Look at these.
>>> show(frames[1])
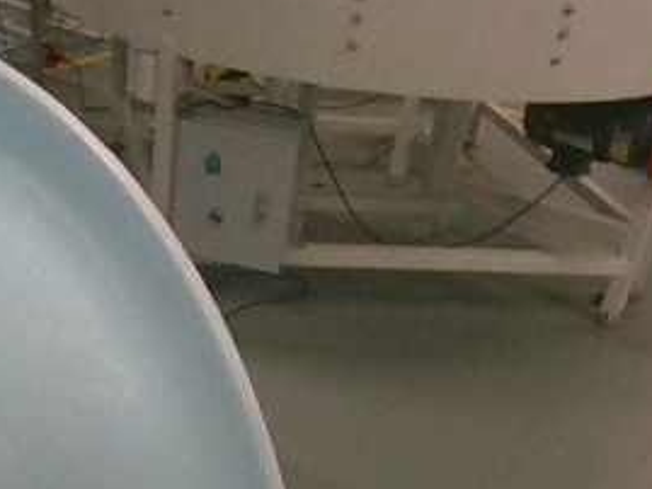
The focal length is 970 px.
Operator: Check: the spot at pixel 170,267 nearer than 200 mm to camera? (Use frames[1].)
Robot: Yes
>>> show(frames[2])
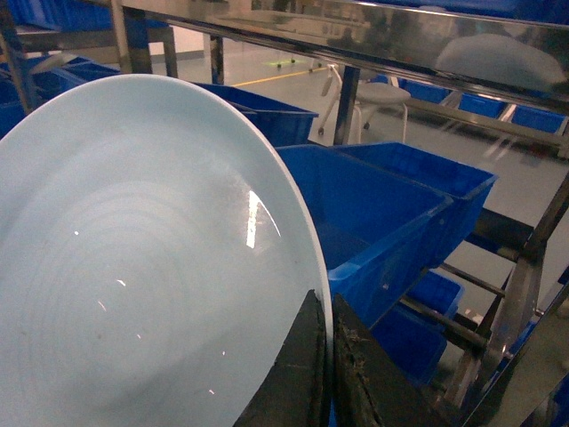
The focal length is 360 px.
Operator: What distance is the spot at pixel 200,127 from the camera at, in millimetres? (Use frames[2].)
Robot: Approximately 124 mm
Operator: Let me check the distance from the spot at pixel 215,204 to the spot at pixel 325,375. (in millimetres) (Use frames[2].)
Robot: Approximately 67 mm
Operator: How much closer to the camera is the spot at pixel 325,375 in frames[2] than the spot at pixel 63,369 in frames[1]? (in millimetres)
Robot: 29 mm
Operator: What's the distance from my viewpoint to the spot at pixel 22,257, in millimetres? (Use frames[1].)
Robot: Approximately 123 mm
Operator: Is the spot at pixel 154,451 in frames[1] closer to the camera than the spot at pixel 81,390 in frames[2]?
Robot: Yes
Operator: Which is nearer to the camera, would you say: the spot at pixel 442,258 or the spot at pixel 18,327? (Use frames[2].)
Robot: The spot at pixel 18,327
